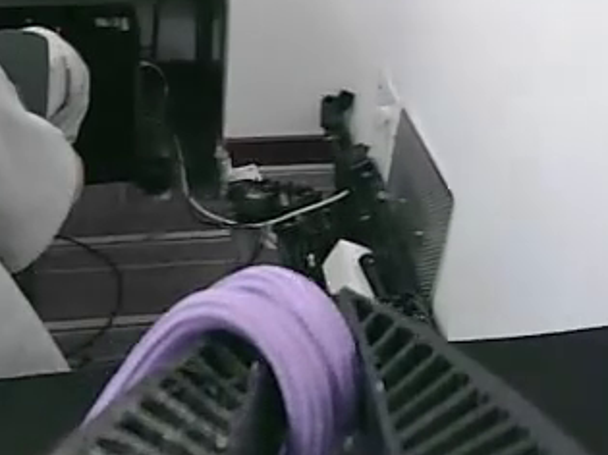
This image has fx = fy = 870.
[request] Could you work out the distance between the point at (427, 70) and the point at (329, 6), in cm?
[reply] Approx. 48.7 cm
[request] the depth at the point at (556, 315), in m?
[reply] Approx. 0.986 m
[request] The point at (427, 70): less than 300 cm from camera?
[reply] Yep
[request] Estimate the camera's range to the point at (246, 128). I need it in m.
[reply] Approx. 1.985 m
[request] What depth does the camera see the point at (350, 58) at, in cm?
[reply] Approx. 187.4 cm
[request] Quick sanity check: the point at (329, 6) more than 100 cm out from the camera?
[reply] Yep
